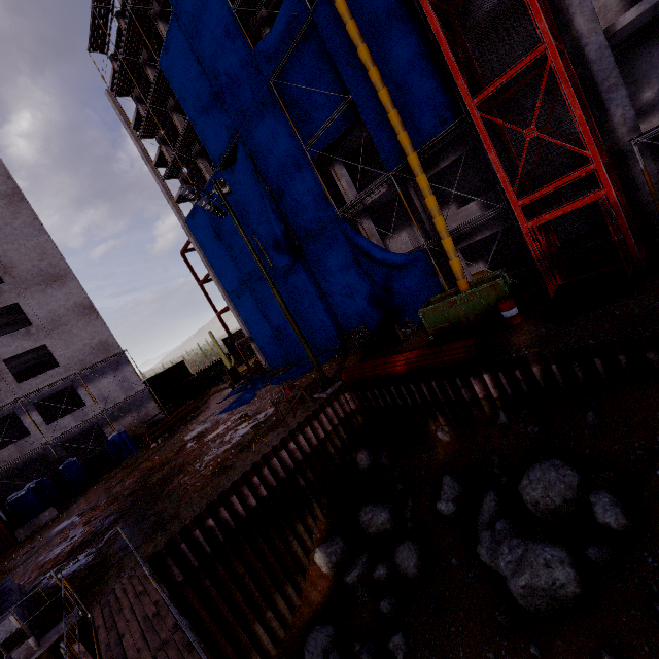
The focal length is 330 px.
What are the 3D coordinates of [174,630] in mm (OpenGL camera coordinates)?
(-3110, -6045, -6613)

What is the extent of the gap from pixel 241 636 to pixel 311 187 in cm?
2059

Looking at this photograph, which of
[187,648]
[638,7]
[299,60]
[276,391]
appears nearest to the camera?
[187,648]

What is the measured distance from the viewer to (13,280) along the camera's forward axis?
1093 inches

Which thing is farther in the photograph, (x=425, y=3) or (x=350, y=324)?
(x=350, y=324)

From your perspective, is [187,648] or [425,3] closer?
[187,648]

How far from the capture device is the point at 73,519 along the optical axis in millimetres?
18438

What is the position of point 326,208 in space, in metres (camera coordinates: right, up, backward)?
(-0.15, 7.15, -19.48)

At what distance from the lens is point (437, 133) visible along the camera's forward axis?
14117 millimetres

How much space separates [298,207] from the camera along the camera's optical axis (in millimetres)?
20875

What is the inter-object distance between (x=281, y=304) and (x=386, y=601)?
12.1 metres

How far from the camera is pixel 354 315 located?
21.8 meters

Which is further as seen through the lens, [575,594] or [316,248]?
[316,248]

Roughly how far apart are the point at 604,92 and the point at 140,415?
37635 mm

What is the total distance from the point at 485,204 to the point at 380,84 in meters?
7.17

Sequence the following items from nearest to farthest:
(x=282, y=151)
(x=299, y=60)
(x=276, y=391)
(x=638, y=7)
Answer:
(x=638, y=7) → (x=299, y=60) → (x=282, y=151) → (x=276, y=391)

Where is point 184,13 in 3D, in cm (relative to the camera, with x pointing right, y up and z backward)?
(-873, 1905, -1989)

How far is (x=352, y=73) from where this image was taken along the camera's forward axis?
15.2m

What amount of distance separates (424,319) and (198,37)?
21831 millimetres

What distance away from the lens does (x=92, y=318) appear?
3055 cm

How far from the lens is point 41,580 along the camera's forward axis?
12633 mm

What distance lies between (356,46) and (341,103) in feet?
9.02

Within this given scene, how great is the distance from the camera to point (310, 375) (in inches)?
856
